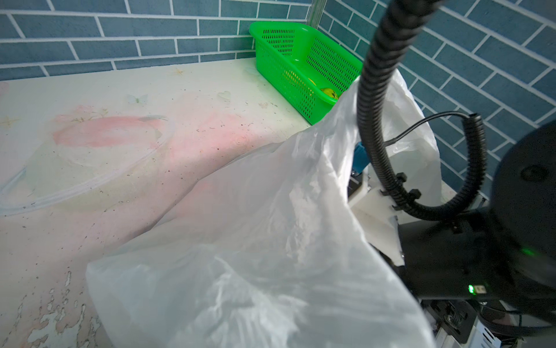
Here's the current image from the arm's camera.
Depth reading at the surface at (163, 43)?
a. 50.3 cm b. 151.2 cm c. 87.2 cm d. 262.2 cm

a. 50.3 cm

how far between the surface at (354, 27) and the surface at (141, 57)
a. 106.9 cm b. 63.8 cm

b. 63.8 cm

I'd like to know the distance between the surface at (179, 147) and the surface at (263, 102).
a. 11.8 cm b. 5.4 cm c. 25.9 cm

c. 25.9 cm

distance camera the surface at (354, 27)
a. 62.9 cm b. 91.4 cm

a. 62.9 cm

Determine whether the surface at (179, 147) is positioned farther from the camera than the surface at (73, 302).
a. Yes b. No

a. Yes

